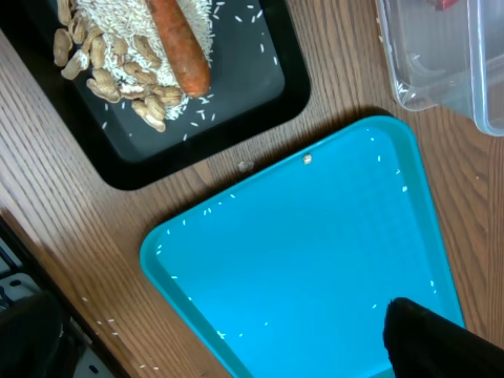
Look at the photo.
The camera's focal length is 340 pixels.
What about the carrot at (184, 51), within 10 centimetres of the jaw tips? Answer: No.
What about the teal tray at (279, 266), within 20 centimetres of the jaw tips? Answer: No.
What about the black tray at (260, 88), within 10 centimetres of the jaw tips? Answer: No.
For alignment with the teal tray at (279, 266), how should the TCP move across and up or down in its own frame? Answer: 6.5 centimetres right, then 17.8 centimetres down.
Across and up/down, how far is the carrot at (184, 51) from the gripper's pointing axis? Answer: 2.9 centimetres left, then 5.3 centimetres up.
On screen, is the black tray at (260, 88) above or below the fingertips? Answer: Above.
